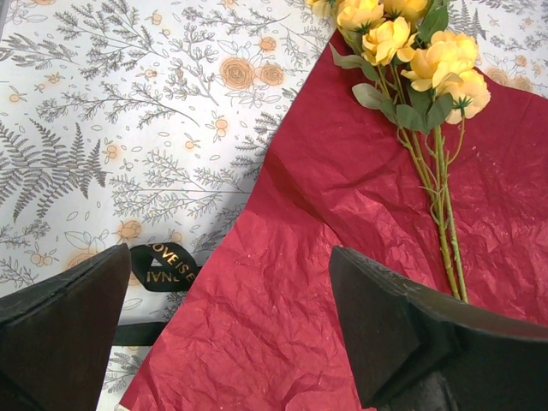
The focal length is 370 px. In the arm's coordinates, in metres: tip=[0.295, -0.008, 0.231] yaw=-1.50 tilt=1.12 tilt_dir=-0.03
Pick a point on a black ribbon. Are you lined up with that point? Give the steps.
Black ribbon: at (168, 277)
Where the gripper would land if lowered straight down: (188, 279)
Offset right in the picture: about -0.019 m
Offset up in the picture: about 0.001 m
Picture right, in the arm's axes = (cos(yaw), sin(yaw)) = (cos(-1.50), sin(-1.50)) = (0.071, -0.997)
Picture up, in the arm's axes = (-sin(yaw), cos(yaw)) = (0.997, 0.071)
Move = offset right * picture right + offset up * picture up = -0.019 * (0.071, -0.997) + 0.001 * (0.997, 0.071) = (0.000, 0.019) m
Goal = tip + move = (0.295, -0.008) + (0.000, 0.019) = (0.295, 0.011) m
Length of the move = sqrt(0.000^2 + 0.019^2) = 0.019 m
Lined up (within 0.02 m)? 0.019 < 0.02, so yes
